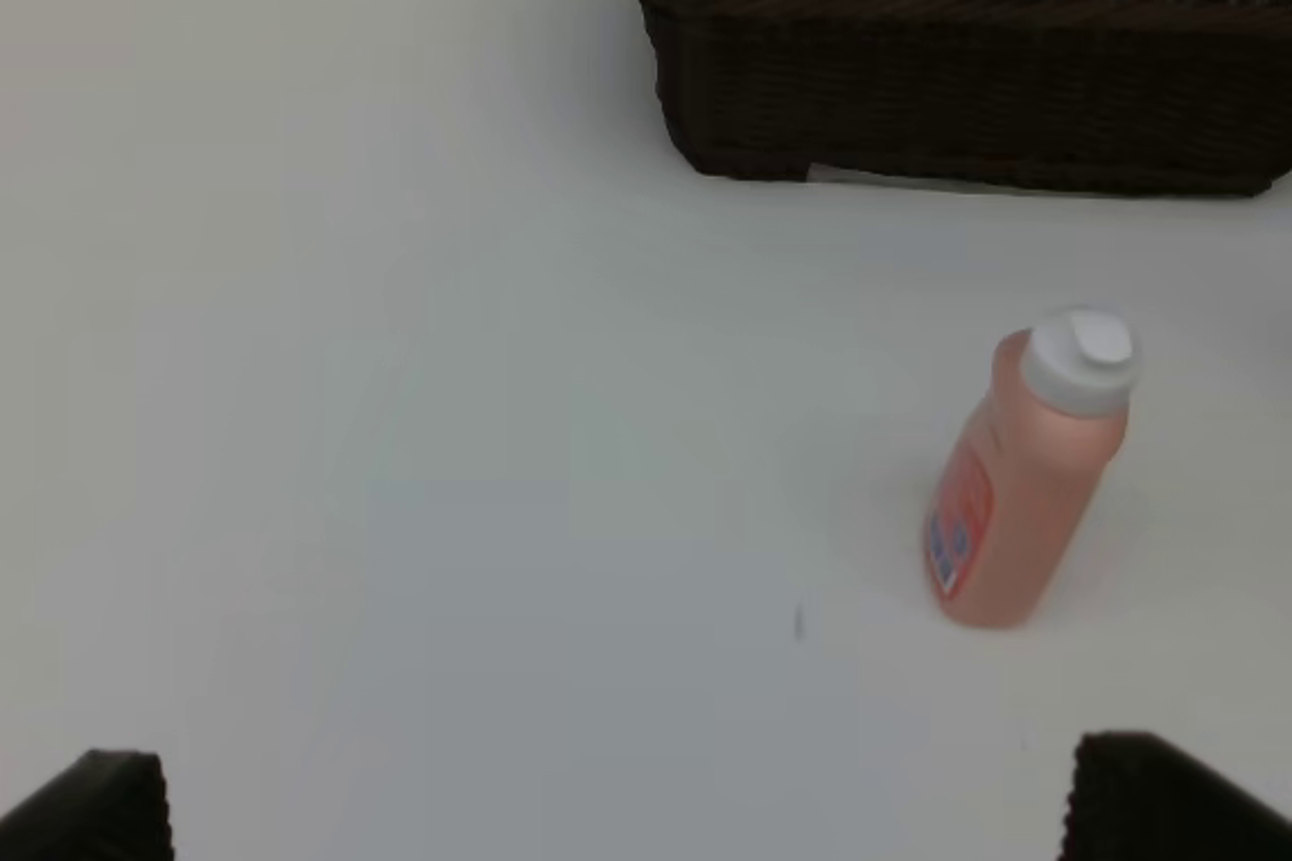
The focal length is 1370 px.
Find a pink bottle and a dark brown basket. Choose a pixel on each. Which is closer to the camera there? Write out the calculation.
Pink bottle: at (1037, 444), depth ≈ 34.2 cm
Dark brown basket: at (818, 35), depth ≈ 46.1 cm
Compare the depths: 34.2 < 46.1
Closer: pink bottle
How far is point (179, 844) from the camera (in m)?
0.367
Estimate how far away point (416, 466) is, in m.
0.447
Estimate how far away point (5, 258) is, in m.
0.498
